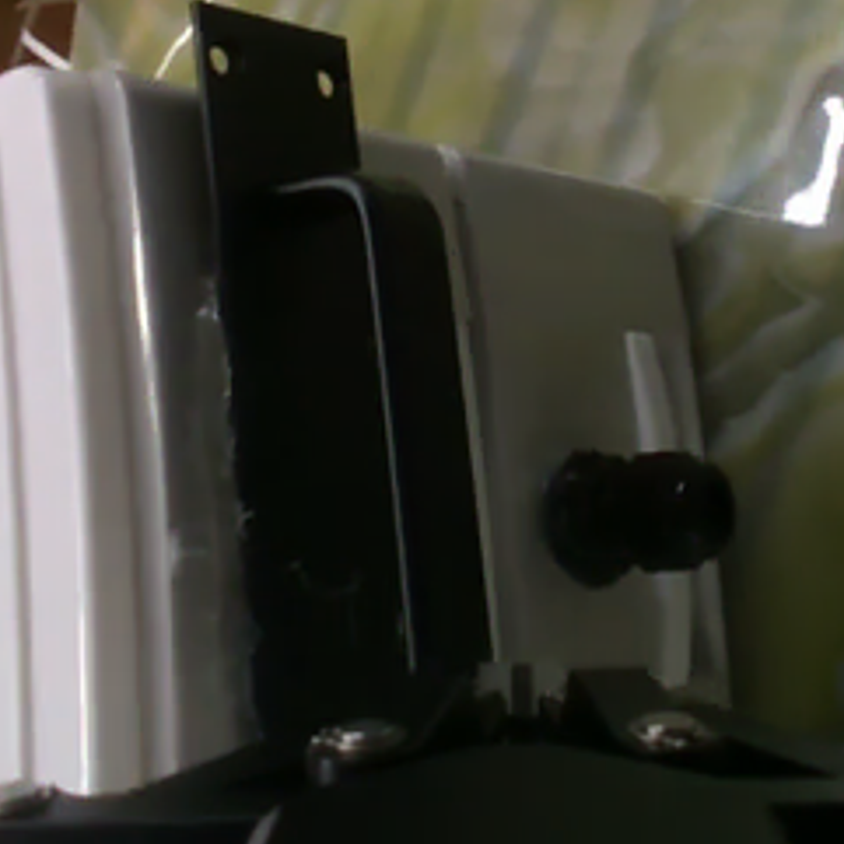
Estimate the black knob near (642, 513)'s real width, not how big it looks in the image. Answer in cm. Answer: about 2.3 centimeters
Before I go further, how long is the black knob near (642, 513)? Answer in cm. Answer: about 3.9 centimeters
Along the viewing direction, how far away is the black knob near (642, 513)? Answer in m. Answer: about 0.329 meters
